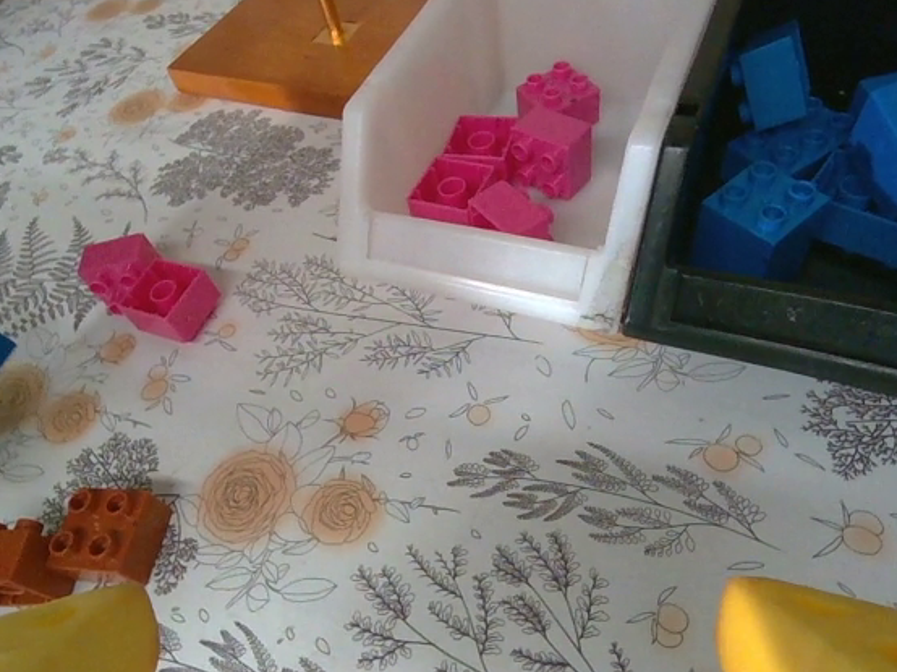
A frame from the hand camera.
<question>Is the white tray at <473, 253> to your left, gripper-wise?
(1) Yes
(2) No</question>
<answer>2</answer>
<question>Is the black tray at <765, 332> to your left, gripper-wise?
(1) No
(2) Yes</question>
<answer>1</answer>
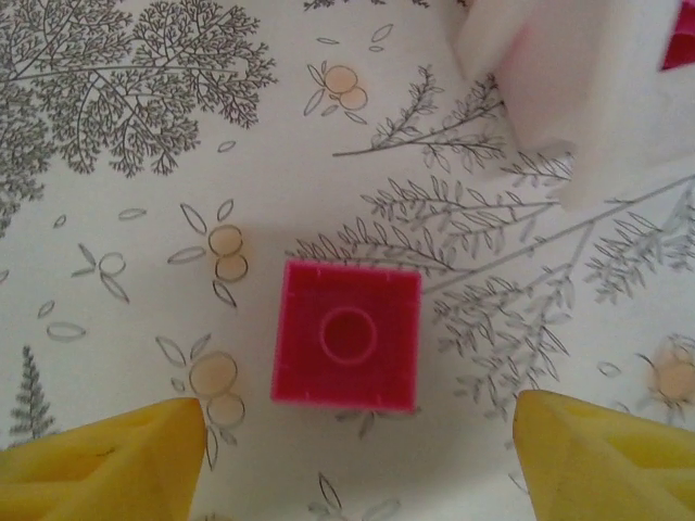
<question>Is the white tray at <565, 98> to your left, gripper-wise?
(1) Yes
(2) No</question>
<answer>2</answer>
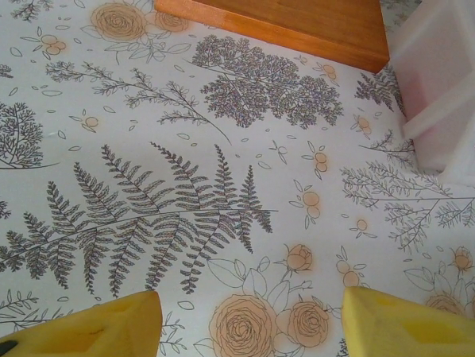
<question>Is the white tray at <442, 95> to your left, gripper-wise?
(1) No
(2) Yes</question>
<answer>1</answer>
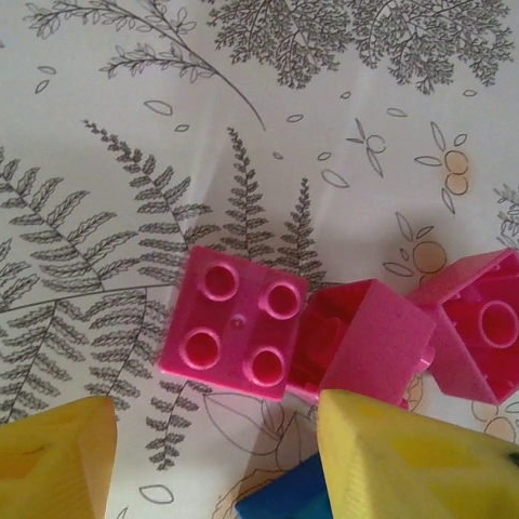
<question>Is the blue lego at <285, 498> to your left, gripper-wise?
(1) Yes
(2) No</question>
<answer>2</answer>
